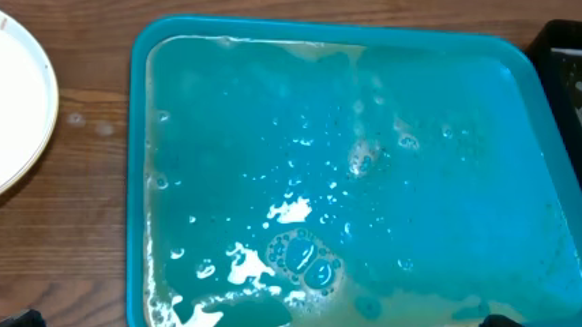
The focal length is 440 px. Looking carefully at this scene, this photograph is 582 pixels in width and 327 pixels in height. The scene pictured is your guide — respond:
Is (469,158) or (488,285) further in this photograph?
(469,158)

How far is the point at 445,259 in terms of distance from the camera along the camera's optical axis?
382 mm

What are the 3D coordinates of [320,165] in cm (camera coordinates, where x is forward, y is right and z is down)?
(38.8, 2.5, 0.2)

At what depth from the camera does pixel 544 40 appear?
47.6 centimetres

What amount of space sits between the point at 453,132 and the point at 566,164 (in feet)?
0.369

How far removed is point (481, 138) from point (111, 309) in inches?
14.50

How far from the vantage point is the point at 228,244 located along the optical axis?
0.339 m

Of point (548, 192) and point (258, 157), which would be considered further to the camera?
point (548, 192)

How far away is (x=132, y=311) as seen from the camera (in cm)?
29.0

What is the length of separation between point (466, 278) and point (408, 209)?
0.075 meters

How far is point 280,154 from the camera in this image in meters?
0.382

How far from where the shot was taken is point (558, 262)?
0.411 meters

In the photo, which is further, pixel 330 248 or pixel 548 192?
pixel 548 192

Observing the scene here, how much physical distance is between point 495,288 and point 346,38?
26.8cm

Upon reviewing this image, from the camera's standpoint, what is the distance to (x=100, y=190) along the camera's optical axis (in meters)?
0.332

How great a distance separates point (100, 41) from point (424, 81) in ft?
1.025

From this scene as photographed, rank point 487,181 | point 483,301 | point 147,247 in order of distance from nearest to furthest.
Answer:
point 147,247 < point 483,301 < point 487,181

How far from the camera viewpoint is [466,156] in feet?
1.420

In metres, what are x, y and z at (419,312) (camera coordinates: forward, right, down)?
(0.357, 0.102, 0.120)

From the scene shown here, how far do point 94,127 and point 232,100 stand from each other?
0.118 meters

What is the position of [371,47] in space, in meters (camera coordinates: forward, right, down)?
(0.458, 0.081, -0.118)

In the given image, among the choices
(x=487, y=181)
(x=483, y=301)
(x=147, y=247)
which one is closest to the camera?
(x=147, y=247)

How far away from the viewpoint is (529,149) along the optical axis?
1.499ft
